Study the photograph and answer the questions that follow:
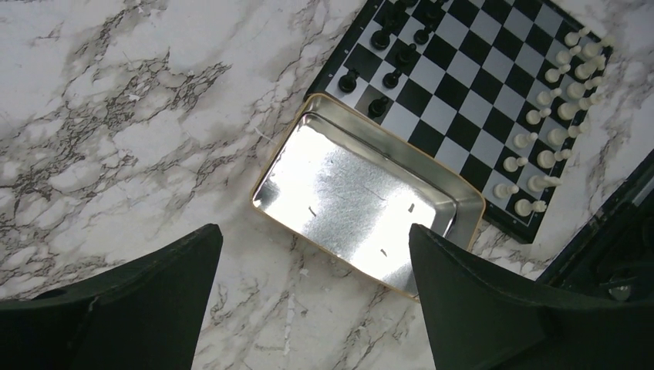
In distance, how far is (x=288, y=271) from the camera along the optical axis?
310 millimetres

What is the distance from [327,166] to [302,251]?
0.09 m

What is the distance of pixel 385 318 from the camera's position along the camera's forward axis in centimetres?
32.4

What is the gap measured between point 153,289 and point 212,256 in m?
0.05

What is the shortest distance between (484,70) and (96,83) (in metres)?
0.39

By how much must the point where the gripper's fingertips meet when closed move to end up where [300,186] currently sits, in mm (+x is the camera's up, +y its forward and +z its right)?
(21, 170, -21)

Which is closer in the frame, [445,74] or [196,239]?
[196,239]

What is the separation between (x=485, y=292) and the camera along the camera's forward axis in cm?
7.8

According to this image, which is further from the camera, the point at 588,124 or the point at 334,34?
the point at 588,124

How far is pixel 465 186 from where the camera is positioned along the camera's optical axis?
312 millimetres

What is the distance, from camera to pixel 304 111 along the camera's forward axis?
12.02 inches

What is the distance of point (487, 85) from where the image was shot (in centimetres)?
36.4

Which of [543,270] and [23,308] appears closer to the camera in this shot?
[23,308]

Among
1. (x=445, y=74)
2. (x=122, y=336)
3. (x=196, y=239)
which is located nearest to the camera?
(x=122, y=336)

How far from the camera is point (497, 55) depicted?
0.37m

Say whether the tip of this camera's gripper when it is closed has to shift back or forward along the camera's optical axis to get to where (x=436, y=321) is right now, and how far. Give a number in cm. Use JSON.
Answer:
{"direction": "back", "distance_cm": 3.6}

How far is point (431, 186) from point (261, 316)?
209 millimetres

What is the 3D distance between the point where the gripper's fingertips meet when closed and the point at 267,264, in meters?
0.17

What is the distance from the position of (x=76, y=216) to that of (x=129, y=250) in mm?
51

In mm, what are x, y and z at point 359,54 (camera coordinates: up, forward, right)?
(136, 336, 29)

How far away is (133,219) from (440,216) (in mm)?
292

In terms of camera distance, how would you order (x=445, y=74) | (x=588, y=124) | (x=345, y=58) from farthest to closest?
1. (x=588, y=124)
2. (x=445, y=74)
3. (x=345, y=58)

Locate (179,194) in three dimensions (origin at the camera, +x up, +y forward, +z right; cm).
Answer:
(-0.5, 29.9, -13.5)

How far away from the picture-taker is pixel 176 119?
30.7 centimetres

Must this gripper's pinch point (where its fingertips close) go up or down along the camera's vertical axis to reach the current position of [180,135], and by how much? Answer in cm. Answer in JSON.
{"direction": "up", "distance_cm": 6.8}

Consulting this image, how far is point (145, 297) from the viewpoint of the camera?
0.09 m

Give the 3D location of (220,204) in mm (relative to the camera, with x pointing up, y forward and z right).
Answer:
(-14, 305, -100)
